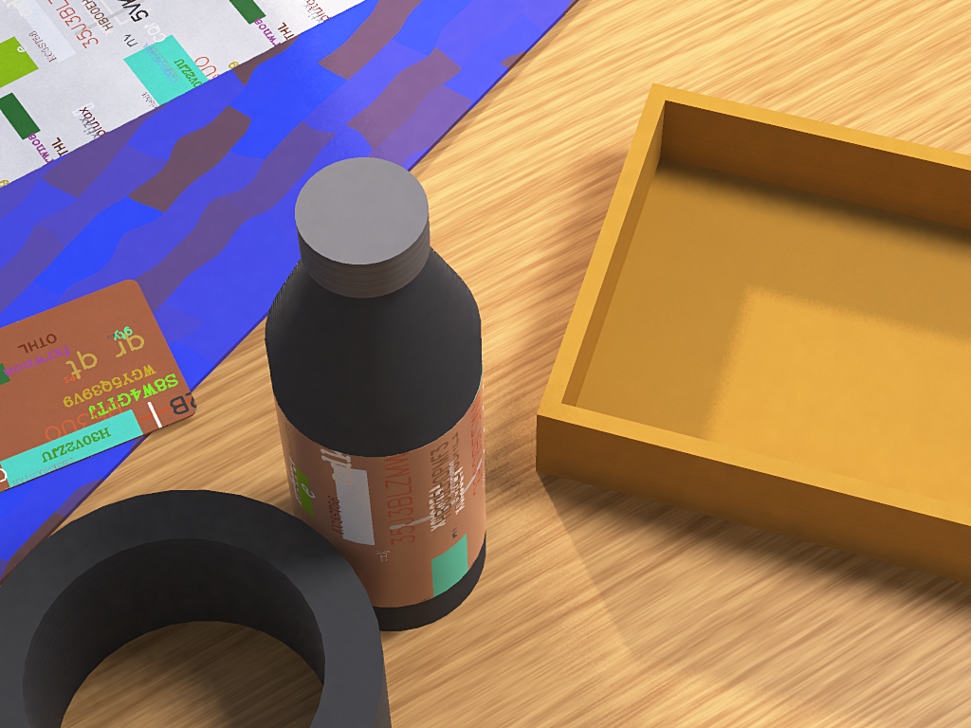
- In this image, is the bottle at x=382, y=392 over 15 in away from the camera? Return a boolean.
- true
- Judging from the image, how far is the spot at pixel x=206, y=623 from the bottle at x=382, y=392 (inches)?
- 5.1 in
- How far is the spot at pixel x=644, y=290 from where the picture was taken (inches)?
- 26.8 in
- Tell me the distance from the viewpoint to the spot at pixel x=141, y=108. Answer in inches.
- 28.4 in
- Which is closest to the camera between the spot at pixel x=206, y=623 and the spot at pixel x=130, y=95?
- the spot at pixel x=206, y=623
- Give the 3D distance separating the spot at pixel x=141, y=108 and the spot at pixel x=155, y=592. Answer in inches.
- 7.3 in
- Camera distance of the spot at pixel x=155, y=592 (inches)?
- 23.9 in
